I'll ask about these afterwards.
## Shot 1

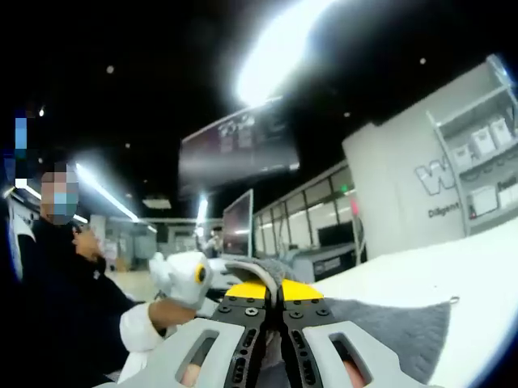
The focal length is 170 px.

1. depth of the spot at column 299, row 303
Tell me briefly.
8.0 cm, roughly.
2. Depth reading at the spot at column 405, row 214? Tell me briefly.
That's 196.8 cm.
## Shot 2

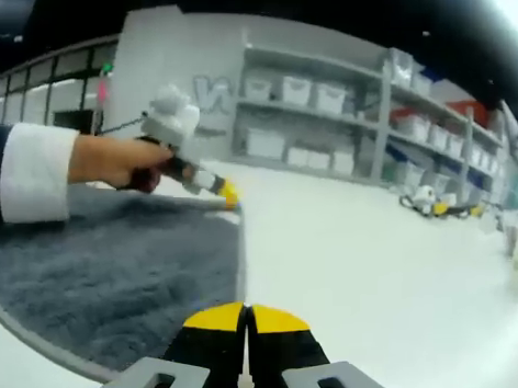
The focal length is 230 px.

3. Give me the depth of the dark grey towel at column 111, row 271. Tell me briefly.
The depth is 15.7 cm.
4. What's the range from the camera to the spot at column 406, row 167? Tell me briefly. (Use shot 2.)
It's 242.4 cm away.
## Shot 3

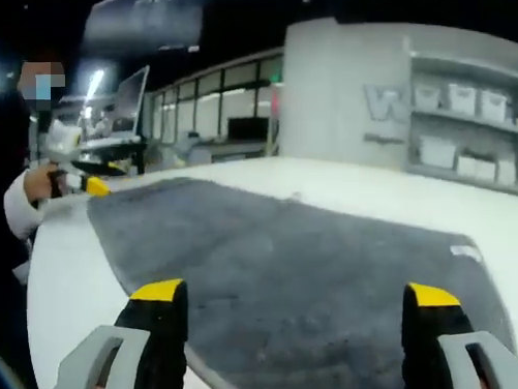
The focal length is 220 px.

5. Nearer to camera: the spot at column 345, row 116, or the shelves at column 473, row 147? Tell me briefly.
The nearer one is the shelves at column 473, row 147.
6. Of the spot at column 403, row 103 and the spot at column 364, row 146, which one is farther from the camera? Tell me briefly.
The spot at column 364, row 146 is further away.
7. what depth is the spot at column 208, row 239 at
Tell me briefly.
About 27.4 cm.
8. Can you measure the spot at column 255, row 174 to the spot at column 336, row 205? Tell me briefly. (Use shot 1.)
Just about 353.6 cm.
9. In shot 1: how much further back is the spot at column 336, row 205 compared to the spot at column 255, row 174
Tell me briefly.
315.4 cm more distance.
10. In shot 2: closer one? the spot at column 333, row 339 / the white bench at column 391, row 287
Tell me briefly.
The spot at column 333, row 339 is the nearer one.
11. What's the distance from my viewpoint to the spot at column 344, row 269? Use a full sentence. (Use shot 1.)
The camera is 227.2 cm from the spot at column 344, row 269.
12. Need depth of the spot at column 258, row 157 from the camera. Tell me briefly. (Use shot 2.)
The spot at column 258, row 157 sits about 235.8 cm away.
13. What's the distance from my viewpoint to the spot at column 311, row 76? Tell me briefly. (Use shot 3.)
Around 252.9 cm.
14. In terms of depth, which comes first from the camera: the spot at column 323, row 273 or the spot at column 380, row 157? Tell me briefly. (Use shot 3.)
The spot at column 323, row 273 is closer.
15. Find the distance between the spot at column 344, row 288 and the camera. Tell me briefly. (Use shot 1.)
Depth: 47.4 cm.
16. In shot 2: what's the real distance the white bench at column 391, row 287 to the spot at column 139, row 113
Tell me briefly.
Somewhere around 295.3 cm.
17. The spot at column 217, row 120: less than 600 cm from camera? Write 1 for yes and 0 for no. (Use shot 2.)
1
